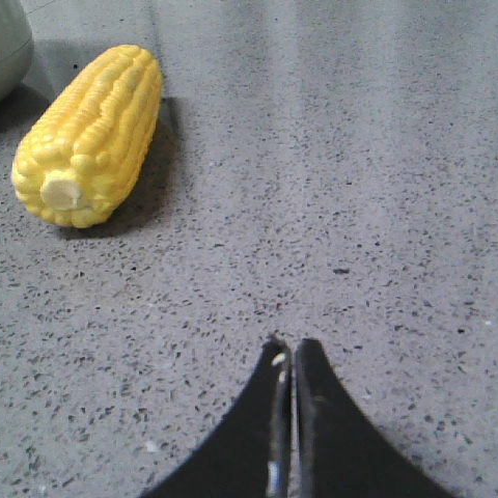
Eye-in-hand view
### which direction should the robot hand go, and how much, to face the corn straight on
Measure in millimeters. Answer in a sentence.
Move 81 millimetres left and 36 millimetres up to align with the corn.

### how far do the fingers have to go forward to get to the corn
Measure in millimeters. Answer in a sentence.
That'd be 114 millimetres.

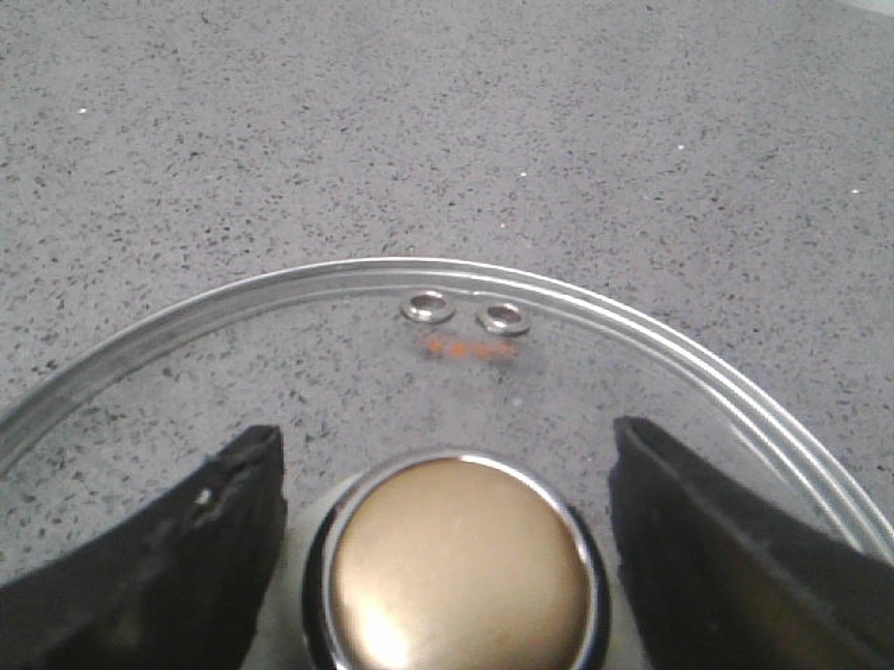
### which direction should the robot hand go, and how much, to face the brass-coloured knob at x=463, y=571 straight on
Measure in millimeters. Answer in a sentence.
Move 3 millimetres right and 5 millimetres down to align with the brass-coloured knob at x=463, y=571.

